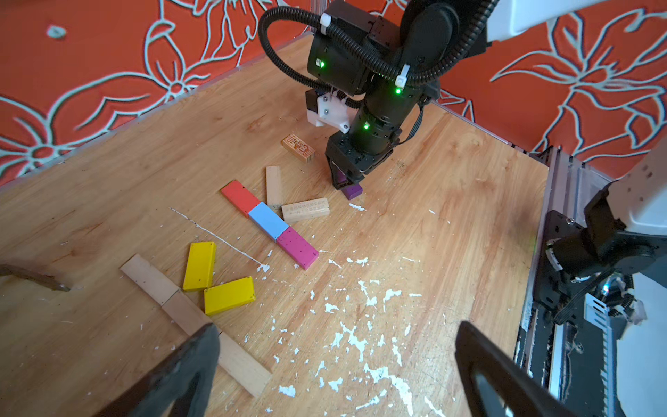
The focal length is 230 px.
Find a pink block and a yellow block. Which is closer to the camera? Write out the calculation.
Pink block: pixel (290, 240), depth ≈ 34.5 cm
Yellow block: pixel (232, 294), depth ≈ 29.9 cm
Depths: 29.9 < 34.5
Closer: yellow block
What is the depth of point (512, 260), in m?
0.401
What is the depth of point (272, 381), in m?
0.271
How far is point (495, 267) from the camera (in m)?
0.389
